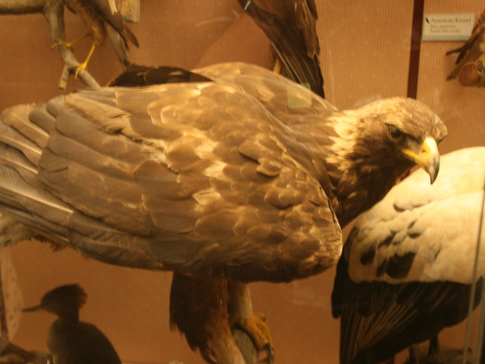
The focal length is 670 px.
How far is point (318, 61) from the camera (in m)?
1.216
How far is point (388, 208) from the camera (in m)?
1.256
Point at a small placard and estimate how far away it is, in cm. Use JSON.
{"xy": [447, 27], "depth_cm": 114.4}
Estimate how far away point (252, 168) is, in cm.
98.7
